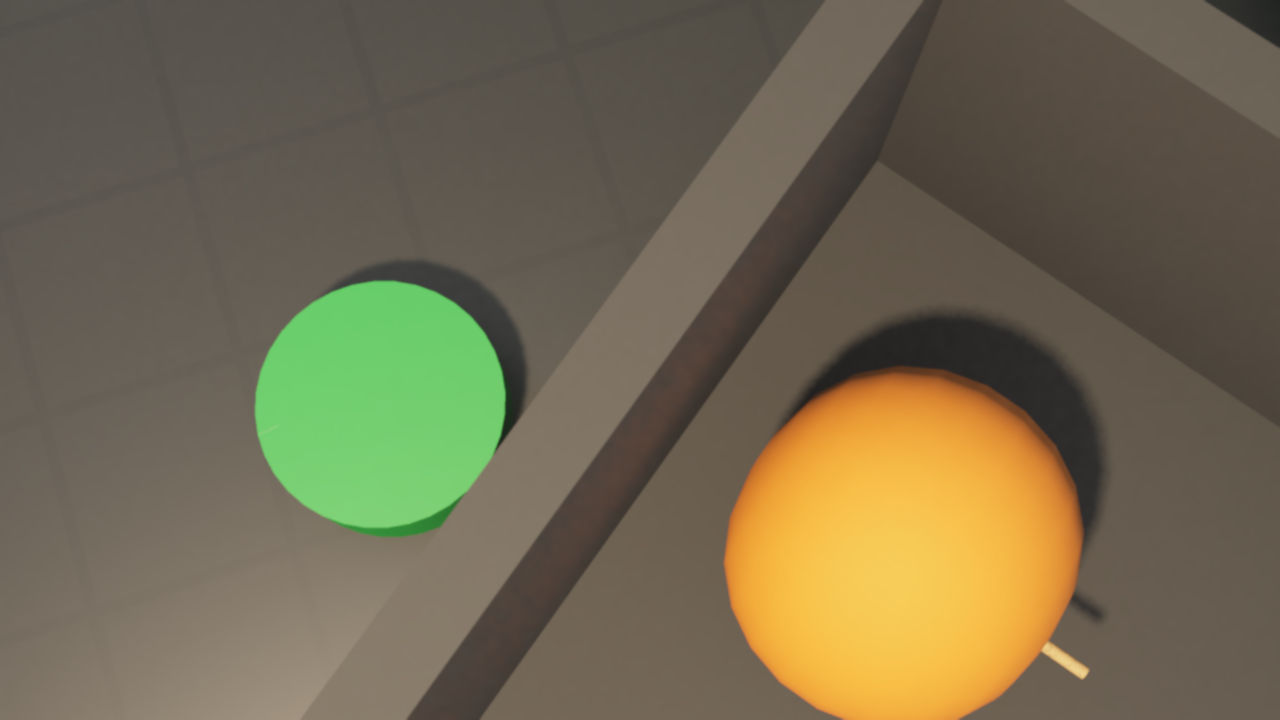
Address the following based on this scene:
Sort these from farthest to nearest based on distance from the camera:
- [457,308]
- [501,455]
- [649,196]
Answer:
[649,196], [457,308], [501,455]

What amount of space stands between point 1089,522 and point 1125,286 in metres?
0.053

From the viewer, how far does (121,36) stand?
40.6 cm

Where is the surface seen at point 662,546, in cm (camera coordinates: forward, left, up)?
(37.8, -0.5, -4.1)

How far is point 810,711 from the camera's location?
1.217ft

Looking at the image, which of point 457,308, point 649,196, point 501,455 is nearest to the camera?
point 501,455

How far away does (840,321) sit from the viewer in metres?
0.387

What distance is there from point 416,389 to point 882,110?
0.375 feet

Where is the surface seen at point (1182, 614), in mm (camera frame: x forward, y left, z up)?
(374, -118, -55)

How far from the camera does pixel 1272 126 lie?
0.897ft

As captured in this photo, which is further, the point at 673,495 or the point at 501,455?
the point at 673,495

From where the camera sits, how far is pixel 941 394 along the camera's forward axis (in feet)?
1.063

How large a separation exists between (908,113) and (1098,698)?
0.132 m

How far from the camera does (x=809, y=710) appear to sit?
0.371 metres

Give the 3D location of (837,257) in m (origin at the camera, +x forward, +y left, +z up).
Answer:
(0.390, -0.045, 0.023)

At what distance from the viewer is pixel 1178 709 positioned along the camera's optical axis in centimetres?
37.0

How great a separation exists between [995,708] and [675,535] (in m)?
0.078

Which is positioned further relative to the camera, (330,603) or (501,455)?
(330,603)

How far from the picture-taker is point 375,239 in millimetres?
395

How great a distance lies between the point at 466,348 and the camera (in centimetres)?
36.8

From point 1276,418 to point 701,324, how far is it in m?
0.163
